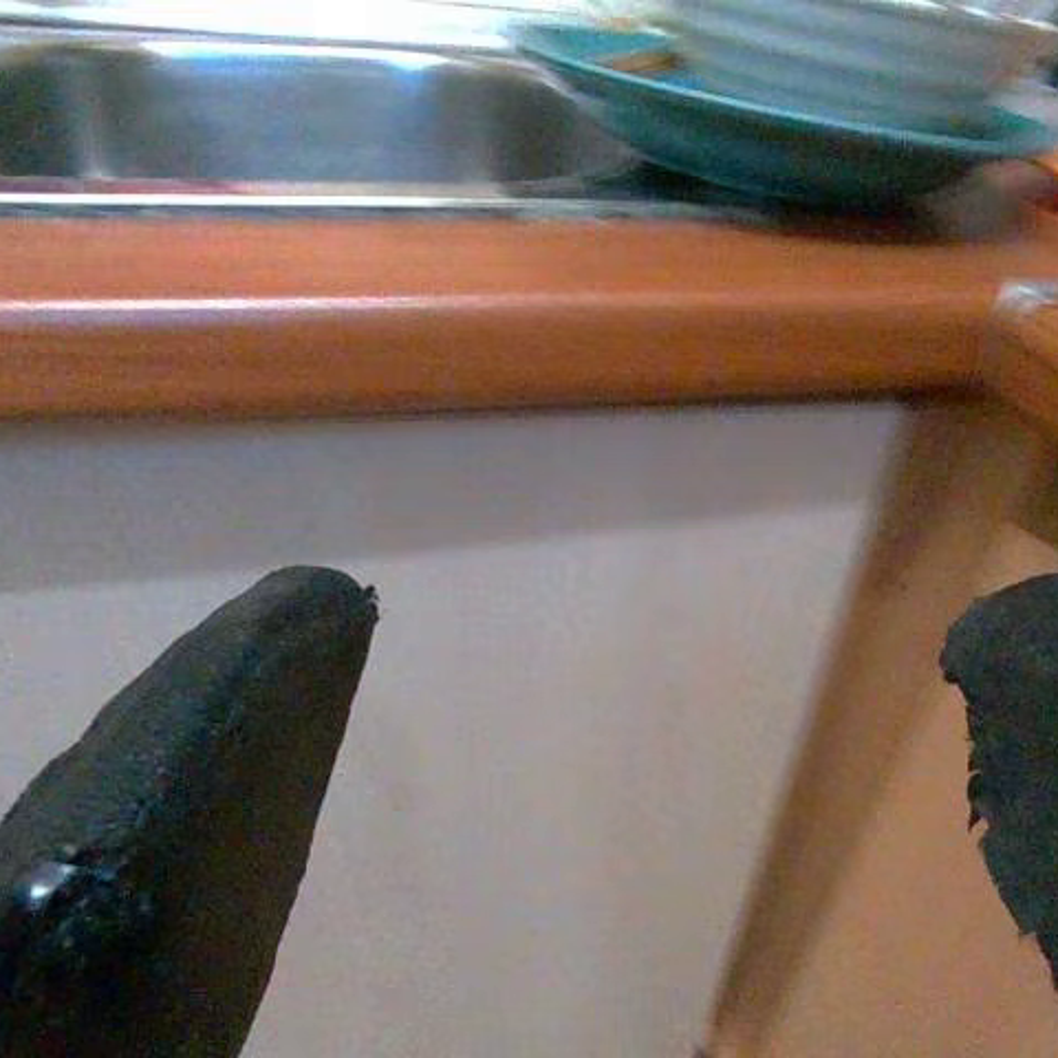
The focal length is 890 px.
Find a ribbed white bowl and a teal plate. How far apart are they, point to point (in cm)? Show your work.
Ribbed white bowl: at (911, 65), depth ≈ 30.6 cm
Teal plate: at (754, 148), depth ≈ 30.5 cm
Difference across the image ≈ 6.2 cm
Depth difference = 30.6 - 30.5 = 0.1 cm
Straight-line distance = sqrt(difference across the image^2 + depth difference^2) = sqrt(6.2^2 + 0.1^2) = 6.2 cm
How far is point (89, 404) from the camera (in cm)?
23.0
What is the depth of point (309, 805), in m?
0.085
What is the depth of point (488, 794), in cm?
40.6
